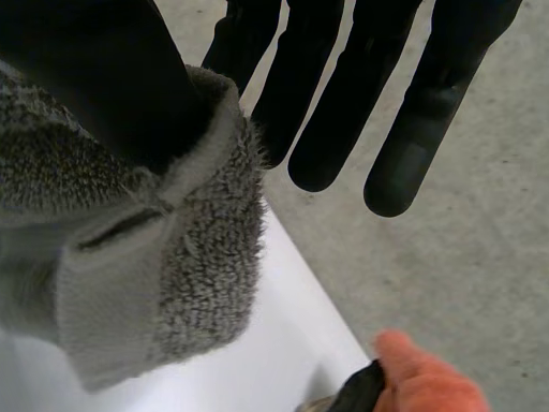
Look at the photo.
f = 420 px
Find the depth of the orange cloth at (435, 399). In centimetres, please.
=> 29.2 cm
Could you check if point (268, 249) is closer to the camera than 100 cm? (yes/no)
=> yes
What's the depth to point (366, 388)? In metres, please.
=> 0.433 m
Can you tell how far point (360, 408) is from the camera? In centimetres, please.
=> 39.8 cm
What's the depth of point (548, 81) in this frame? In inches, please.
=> 24.8 in
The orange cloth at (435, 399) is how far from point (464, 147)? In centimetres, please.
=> 48.7 cm
